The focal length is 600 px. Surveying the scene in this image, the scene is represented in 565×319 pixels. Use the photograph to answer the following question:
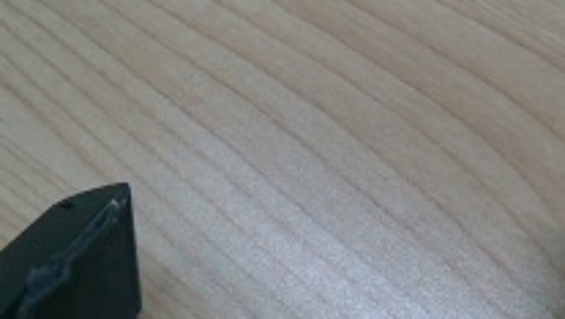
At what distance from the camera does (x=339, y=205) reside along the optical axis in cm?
11.1

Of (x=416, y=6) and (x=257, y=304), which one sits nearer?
(x=257, y=304)

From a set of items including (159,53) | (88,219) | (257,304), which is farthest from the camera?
(159,53)

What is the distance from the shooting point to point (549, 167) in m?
0.11

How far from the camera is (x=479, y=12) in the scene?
0.440ft

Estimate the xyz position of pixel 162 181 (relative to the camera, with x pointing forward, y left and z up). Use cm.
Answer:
(11.6, 2.3, -0.4)

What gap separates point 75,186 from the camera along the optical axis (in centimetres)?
11.7

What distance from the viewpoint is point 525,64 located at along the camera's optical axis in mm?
126

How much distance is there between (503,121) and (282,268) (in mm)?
54

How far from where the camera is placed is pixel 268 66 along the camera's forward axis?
0.13 meters

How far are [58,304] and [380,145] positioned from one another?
7.0 cm

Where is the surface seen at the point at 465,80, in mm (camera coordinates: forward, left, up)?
(124, -39, 17)

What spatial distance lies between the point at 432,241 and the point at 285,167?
0.03 m

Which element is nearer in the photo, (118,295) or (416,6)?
(118,295)

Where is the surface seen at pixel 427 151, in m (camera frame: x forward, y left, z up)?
(0.116, -0.029, 0.002)

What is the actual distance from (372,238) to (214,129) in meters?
0.04

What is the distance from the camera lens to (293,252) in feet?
0.35

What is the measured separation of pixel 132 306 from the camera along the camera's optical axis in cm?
9.8

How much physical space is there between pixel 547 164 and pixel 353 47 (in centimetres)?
4.8

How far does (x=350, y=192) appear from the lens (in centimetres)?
11.3

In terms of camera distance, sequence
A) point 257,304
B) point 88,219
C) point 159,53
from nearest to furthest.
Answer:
point 88,219, point 257,304, point 159,53

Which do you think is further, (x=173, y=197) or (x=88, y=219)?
(x=173, y=197)
